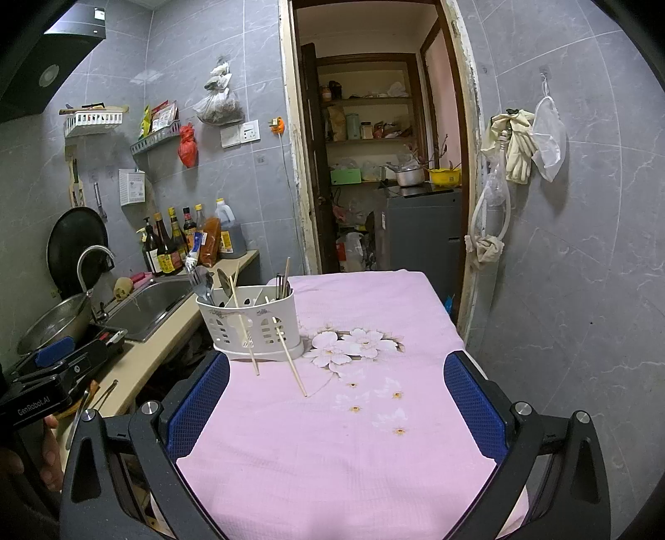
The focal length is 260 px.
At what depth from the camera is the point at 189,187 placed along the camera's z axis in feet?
3.186

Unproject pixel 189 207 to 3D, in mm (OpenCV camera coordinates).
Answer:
(-669, -337, 1009)

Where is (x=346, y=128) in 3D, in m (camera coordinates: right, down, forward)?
(0.109, -1.319, 1.944)

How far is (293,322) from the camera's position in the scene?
1.455ft

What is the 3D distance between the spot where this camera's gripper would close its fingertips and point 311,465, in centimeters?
23.6

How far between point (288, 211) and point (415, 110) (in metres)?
1.627

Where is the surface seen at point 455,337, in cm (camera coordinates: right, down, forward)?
(24.2, 11.3, 46.3)

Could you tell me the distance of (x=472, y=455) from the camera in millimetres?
233

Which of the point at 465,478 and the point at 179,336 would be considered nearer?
the point at 465,478

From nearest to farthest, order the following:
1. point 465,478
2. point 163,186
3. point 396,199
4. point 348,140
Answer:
1. point 465,478
2. point 163,186
3. point 396,199
4. point 348,140

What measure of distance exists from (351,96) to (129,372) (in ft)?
7.840

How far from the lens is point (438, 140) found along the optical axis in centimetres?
167.8

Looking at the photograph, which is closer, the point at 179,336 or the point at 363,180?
the point at 179,336

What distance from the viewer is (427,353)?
16.95 inches

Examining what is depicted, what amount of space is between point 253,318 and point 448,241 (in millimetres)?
1278

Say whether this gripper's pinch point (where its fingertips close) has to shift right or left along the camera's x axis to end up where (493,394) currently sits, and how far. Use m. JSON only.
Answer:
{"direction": "right", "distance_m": 0.053}

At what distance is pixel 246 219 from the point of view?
102.1 cm

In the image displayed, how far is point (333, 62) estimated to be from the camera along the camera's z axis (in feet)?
5.213

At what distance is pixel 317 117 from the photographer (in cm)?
153.6

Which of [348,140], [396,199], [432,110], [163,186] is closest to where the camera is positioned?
[163,186]

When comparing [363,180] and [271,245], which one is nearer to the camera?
[271,245]

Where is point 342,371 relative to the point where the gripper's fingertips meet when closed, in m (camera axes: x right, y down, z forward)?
(0.012, 0.116, 0.283)

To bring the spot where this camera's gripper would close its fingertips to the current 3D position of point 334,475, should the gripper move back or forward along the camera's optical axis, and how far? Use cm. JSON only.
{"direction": "forward", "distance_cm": 11.4}

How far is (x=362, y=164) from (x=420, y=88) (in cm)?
89.9

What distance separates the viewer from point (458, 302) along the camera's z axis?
3.968 ft

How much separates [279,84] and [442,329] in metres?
1.012

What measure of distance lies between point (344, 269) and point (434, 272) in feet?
2.538
